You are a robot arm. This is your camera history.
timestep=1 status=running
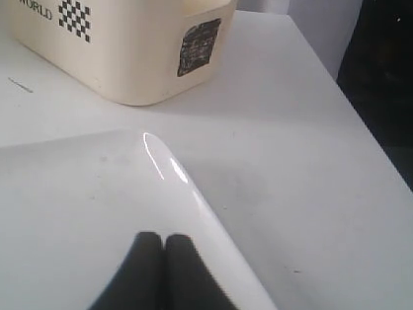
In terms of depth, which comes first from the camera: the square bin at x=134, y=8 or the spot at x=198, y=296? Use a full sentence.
Of the square bin at x=134, y=8 and the spot at x=198, y=296, the shallower in depth is the spot at x=198, y=296.
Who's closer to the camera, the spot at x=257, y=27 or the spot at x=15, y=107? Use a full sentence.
Between the spot at x=15, y=107 and the spot at x=257, y=27, the nearer to the camera turns out to be the spot at x=15, y=107.
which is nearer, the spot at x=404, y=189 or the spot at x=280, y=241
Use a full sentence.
Between the spot at x=280, y=241 and the spot at x=404, y=189, the nearer to the camera turns out to be the spot at x=280, y=241.
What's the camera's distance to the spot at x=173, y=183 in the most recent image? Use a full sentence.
The spot at x=173, y=183 in the most recent image appears at a camera distance of 15 inches.
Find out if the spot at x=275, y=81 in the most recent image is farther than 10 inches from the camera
Yes.
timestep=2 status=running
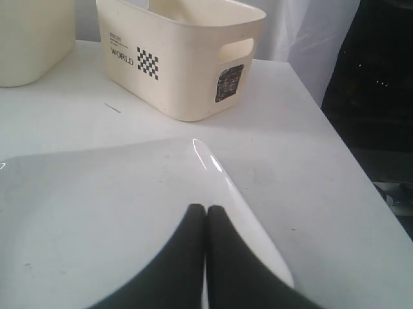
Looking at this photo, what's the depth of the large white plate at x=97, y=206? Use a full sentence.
The large white plate at x=97, y=206 has a depth from the camera of 13 inches.
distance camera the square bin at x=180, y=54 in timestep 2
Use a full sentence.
The image puts the square bin at x=180, y=54 in timestep 2 at a depth of 15 inches.
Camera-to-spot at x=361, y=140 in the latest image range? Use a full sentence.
The camera sees the spot at x=361, y=140 in the latest image at a depth of 56 inches.
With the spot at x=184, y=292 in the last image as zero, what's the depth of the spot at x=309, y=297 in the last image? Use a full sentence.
From the camera, the spot at x=309, y=297 in the last image is more distant than the spot at x=184, y=292 in the last image by 8 inches.
